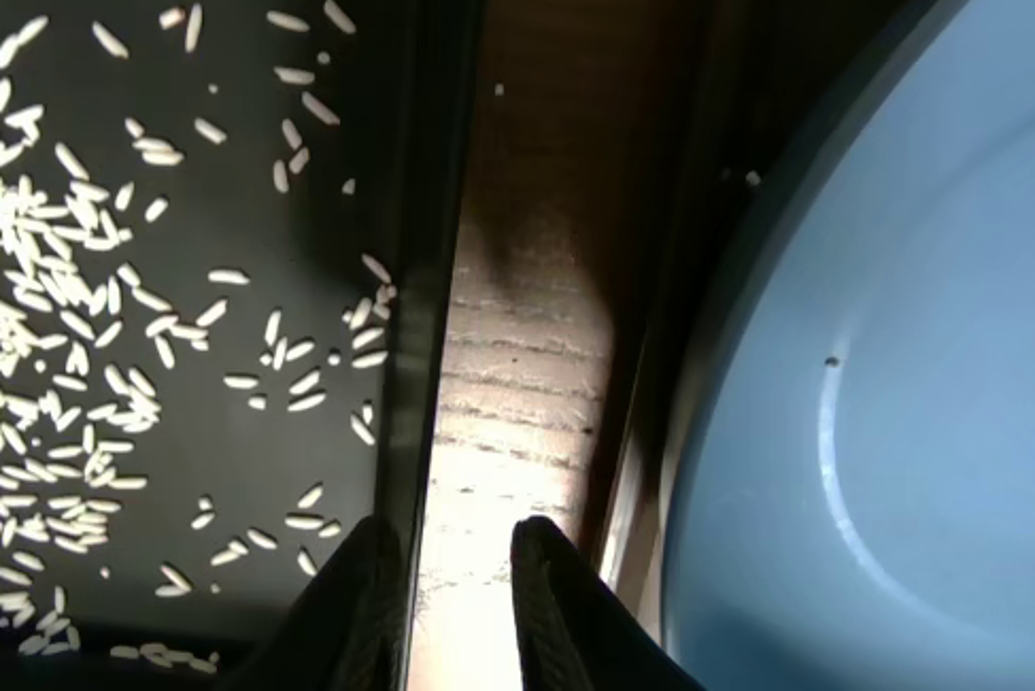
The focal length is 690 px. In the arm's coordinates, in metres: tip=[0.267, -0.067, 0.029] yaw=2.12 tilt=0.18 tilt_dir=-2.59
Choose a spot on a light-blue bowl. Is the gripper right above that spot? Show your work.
Light-blue bowl: at (893, 551)
Going straight down, the gripper lands at: (443, 427)
Gap right in the picture ≈ 0.090 m
Gap up in the picture ≈ -0.023 m
Picture right, in the arm's axes = (cos(yaw), sin(yaw)) = (cos(2.12), sin(2.12)) = (-0.522, 0.853)
Picture up, in the arm's axes = (-sin(yaw), cos(yaw)) = (-0.853, -0.522)
Move = gap right × picture right + gap up × picture up = 0.090 × (-0.522, 0.853) + (-0.023) × (-0.853, -0.522) = (-0.027, 0.089) m
Target = tip + move = (0.267, -0.067) + (-0.027, 0.089) = (0.240, 0.022) m
Distance to move = √((-0.027)² + 0.089²) = 0.093 m
Lined up (within 0.02 m)? 0.093 ≥ 0.02, so no
